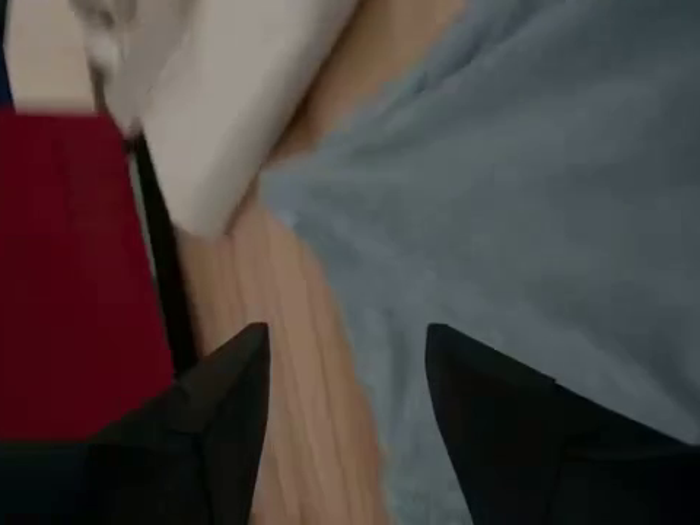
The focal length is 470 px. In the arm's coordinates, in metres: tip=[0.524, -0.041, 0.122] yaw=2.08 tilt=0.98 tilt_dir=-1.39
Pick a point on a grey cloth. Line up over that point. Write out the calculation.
Grey cloth: pixel (530, 206)
Where the gripper would land: (588, 303)
Offset right in the picture: about -0.023 m
Offset up in the picture: about 0.037 m
Picture right, in the arm's axes = (cos(yaw), sin(yaw)) = (cos(2.08), sin(2.08)) = (-0.487, 0.873)
Picture up, in the arm's axes = (-sin(yaw), cos(yaw)) = (-0.873, -0.487)
Move = offset right * picture right + offset up * picture up = -0.023 * (-0.487, 0.873) + 0.037 * (-0.873, -0.487) = (-0.021, -0.038) m
Target = tip + move = (0.524, -0.041) + (-0.021, -0.038) = (0.503, -0.079) m
Distance to move = sqrt((-0.021)^2 + (-0.038)^2) = 0.043 m
Lined up before the move (within 0.02 m)? 0.043 >= 0.02, so no
